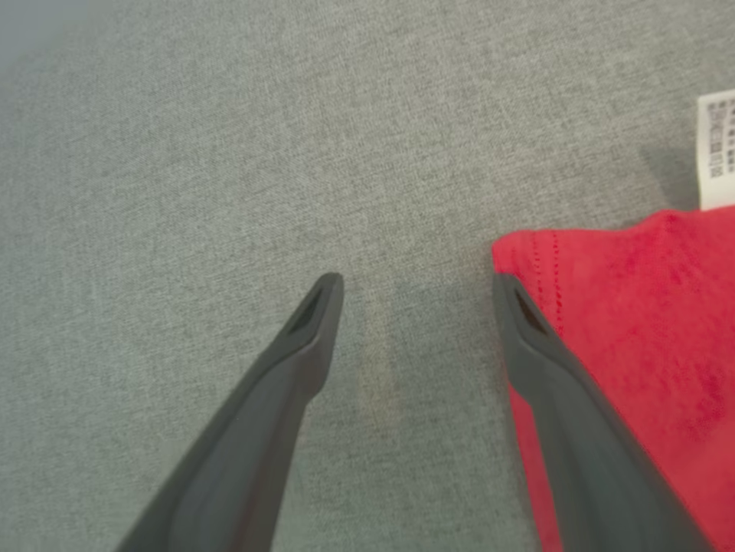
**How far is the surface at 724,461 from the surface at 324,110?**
6.5 in

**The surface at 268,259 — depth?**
5.5 in

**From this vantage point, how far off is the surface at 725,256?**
3.6 in

